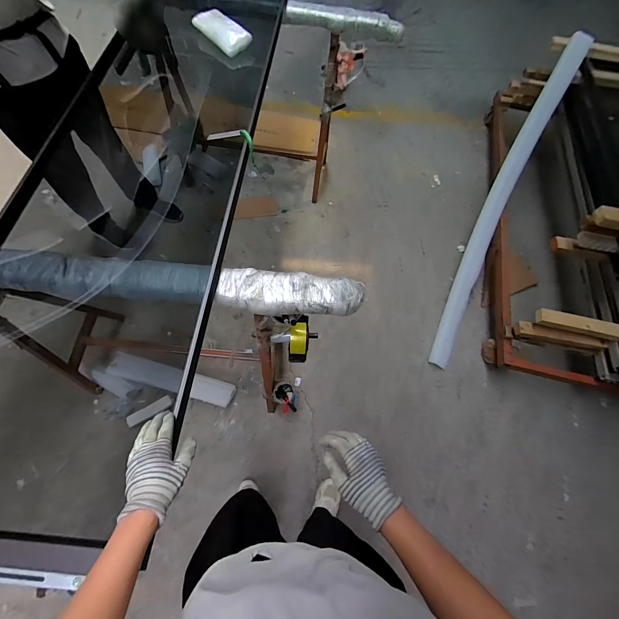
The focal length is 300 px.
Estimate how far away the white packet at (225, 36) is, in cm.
96.1
